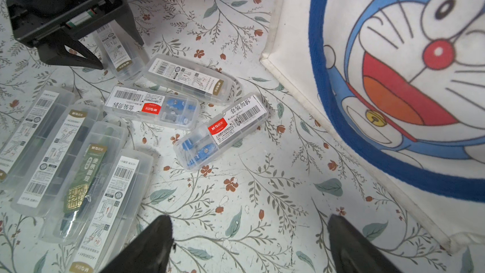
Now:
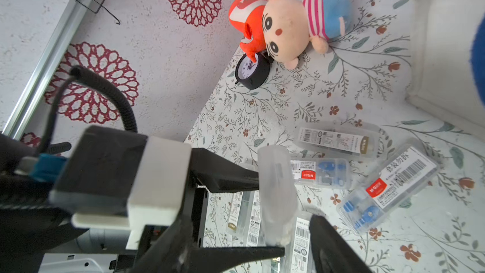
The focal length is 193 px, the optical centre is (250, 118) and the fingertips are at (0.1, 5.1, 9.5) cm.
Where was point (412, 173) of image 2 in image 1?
[249, 116]
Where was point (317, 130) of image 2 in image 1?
[175, 65]
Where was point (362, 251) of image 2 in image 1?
[189, 188]
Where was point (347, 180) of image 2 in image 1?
[193, 120]
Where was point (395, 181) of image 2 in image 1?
[235, 121]
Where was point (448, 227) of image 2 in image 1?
[262, 161]
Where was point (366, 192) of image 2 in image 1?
[208, 130]
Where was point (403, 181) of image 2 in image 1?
[241, 122]
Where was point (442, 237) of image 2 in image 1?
[256, 169]
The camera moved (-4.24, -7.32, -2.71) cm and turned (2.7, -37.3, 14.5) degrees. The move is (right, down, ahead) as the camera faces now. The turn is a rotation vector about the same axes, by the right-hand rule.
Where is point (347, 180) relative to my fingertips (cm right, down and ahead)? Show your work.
In image 1: (193, 120)
Lens distortion: small, but non-square pixels can throw off triangulation
Depth by eye ≈ 28.1 cm
Right of the camera ≈ 14.2 cm
Down from the camera ≈ 8.5 cm
Offset = (right, down, depth) - fingertips = (14.2, 8.5, 28.1) - (0.1, 5.1, 9.5) = (14.1, 3.4, 18.6) cm
Is that point where the fingertips would close? no
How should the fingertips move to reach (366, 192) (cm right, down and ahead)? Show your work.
In image 1: (208, 130)
Lens distortion: small, but non-square pixels can throw off triangulation
Depth by eye ≈ 25.7 cm
Right of the camera ≈ 15.5 cm
Down from the camera ≈ 9.3 cm
Offset = (right, down, depth) - fingertips = (15.5, 9.3, 25.7) - (0.1, 5.1, 9.5) = (15.4, 4.2, 16.2) cm
Is that point where the fingertips would close? no
